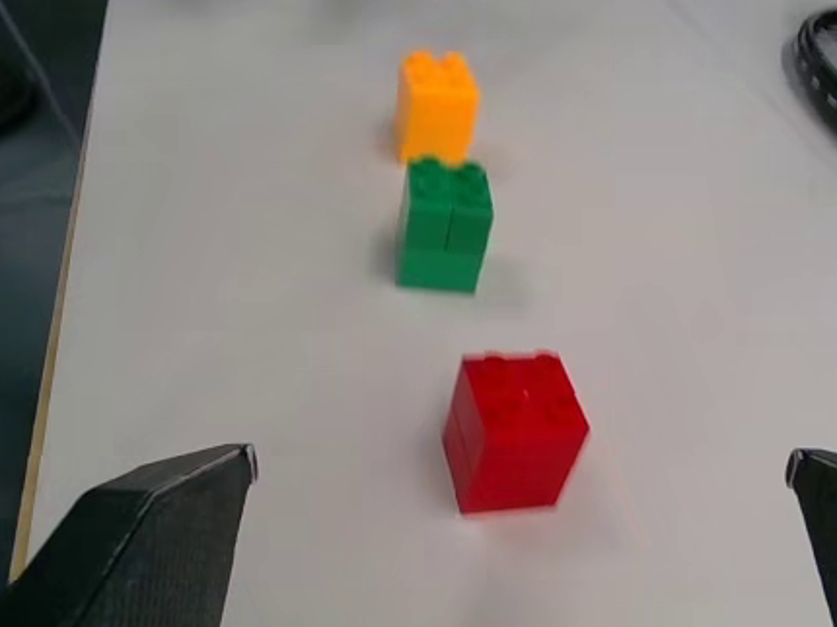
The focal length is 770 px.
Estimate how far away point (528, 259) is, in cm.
30.6
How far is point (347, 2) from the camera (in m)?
0.431
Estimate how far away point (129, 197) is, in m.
0.286
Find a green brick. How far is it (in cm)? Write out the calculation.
Pixel: (472, 189)
Endpoints: (467, 253), (475, 163)
Size in the image = sqrt((475 - 467)**2 + (253 - 163)**2) = 90 px
Physical size ~ 3.2 cm
Distance from the camera = focal length * physical size / size in the image = 770 * 3.2 / 90 = 27.4 cm
